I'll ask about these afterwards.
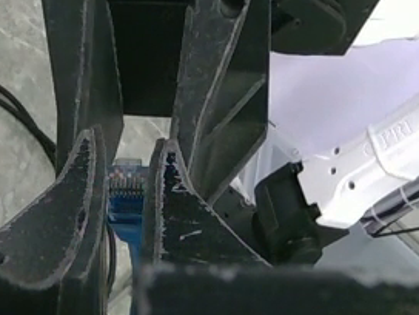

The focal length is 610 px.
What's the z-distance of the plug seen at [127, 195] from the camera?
10.6 centimetres
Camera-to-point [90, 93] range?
17.9 centimetres
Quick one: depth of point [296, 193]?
59.3 centimetres
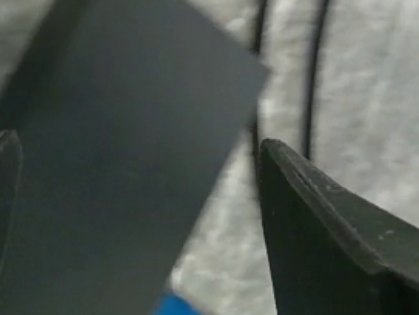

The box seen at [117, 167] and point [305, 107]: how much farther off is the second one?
10.9 centimetres
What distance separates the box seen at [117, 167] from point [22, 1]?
6.9 centimetres
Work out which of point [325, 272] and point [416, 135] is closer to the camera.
point [325, 272]
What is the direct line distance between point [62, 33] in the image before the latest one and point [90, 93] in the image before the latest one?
2.1 centimetres
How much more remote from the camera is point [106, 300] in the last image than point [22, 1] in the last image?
3.8 centimetres
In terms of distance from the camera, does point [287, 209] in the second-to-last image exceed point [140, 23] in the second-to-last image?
yes
